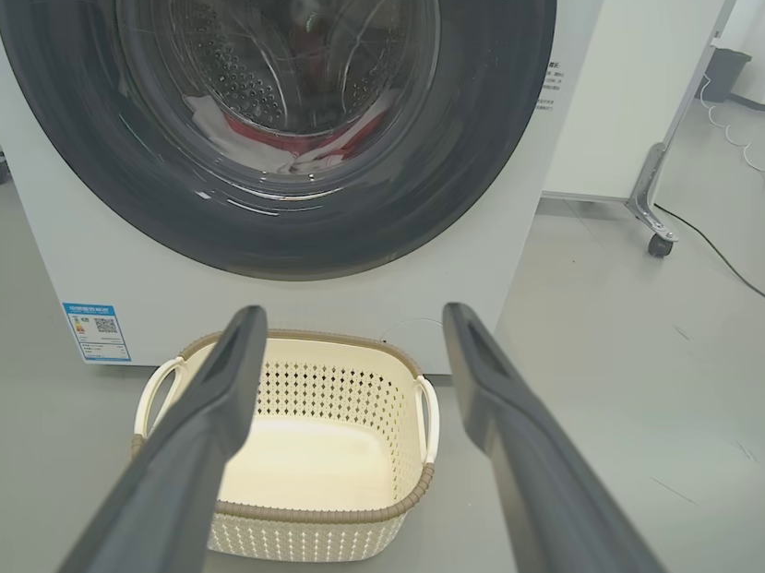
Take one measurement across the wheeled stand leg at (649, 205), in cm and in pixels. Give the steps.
Real span: about 22.2 cm
Endpoints: (644, 163), (656, 257)
Apparent span = sqrt((656 - 644)^2 + (257 - 163)^2) = 95 px
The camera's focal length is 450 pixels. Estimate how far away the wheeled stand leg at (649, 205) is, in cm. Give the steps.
Distance = focal length * real span / apparent span = 450 * 22.2 / 95 = 105.2 cm
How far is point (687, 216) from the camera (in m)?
1.194
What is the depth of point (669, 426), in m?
0.611
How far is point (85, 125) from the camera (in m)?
0.393
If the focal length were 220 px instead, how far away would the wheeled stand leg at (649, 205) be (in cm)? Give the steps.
Distance = focal length * real span / apparent span = 220 * 22.2 / 95 = 51.4 cm
